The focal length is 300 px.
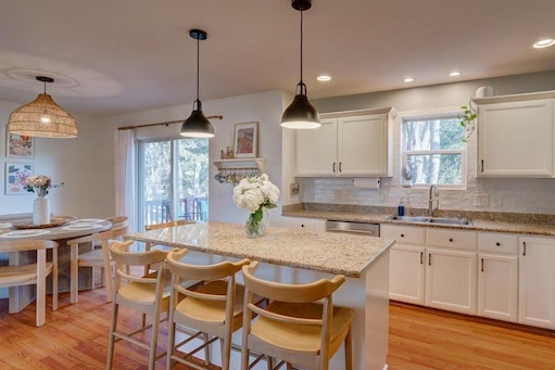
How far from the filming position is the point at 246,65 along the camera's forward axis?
9.78 feet

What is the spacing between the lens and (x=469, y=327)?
266 centimetres

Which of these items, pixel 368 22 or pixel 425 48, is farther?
pixel 425 48

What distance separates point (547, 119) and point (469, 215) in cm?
118

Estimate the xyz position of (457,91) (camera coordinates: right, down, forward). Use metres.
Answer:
(2.03, -1.05, 3.24)

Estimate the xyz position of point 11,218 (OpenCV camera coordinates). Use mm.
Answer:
(-3738, 470, 4614)

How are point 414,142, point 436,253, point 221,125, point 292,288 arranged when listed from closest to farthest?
point 292,288, point 436,253, point 414,142, point 221,125

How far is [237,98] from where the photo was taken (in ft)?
13.6

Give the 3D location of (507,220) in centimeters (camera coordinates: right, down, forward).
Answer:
(242, 38, 303)

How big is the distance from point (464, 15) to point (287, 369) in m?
2.53

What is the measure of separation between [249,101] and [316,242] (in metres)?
2.57

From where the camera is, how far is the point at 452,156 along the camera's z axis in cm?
337

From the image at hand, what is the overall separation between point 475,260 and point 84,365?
3.30 meters

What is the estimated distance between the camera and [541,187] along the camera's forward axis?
2.89 metres

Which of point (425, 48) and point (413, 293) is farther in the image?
point (413, 293)

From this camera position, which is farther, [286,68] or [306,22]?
[286,68]

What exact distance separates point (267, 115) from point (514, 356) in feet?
11.1

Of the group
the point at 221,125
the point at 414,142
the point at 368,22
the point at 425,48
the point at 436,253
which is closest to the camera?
the point at 368,22

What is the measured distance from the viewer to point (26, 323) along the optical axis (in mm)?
3019

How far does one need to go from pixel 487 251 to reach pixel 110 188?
5.72 metres

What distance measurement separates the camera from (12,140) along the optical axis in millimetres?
4701

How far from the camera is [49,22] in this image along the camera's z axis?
2.23 metres

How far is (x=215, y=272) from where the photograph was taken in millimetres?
1565
